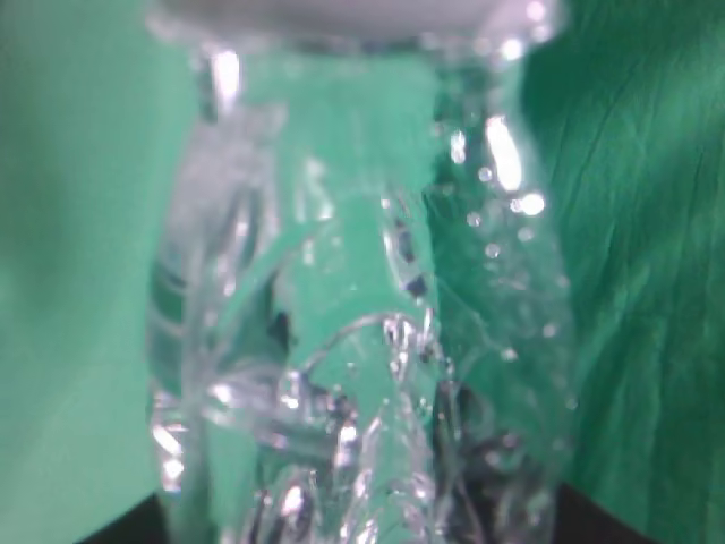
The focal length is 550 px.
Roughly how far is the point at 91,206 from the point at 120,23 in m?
0.06

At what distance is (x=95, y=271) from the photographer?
19.4cm

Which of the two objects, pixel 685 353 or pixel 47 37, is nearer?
pixel 47 37

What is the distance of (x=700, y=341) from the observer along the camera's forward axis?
34.6cm

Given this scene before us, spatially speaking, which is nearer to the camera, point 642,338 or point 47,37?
point 47,37

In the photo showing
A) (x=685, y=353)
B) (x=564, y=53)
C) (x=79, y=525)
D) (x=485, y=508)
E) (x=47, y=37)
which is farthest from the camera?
(x=564, y=53)

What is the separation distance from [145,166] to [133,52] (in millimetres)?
40

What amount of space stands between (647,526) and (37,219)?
1.196 ft

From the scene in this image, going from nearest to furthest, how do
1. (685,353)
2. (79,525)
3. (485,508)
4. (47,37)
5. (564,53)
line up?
(485,508), (47,37), (79,525), (685,353), (564,53)

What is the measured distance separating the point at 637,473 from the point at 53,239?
0.35 meters

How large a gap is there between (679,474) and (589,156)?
0.21 m

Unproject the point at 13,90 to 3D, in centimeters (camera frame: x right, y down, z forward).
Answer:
(-10.3, -4.8, 16.4)

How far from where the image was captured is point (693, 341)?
0.35 metres

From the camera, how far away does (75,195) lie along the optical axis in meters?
0.18

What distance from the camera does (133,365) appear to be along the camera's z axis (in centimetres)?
21.0

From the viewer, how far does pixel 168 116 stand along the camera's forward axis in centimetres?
21.5

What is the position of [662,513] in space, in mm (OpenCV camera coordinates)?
(179, 158, 338)

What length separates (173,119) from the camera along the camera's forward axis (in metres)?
0.22

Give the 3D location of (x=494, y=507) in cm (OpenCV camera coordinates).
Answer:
(1.7, 3.3, 7.2)

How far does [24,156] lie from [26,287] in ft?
0.13

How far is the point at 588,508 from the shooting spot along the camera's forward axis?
0.237 ft

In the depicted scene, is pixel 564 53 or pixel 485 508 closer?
pixel 485 508

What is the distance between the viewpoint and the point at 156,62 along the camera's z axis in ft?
0.68
